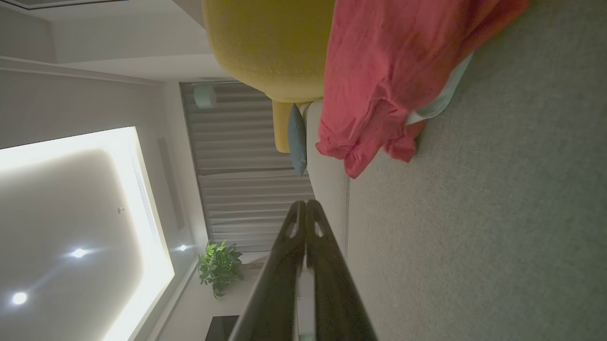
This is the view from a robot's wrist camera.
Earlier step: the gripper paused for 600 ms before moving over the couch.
### Is the red garment seen at (x=384, y=79) in excess of 20 centimetres from the lens? Reply YES or NO.
NO.

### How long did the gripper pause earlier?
600 ms

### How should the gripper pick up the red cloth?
Pinch a raised fold gently and lift

### Depth reading at the point at (x=451, y=50)? Give it in centimetres.
11.4 centimetres.

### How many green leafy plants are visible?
One

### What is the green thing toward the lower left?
A leafy plant

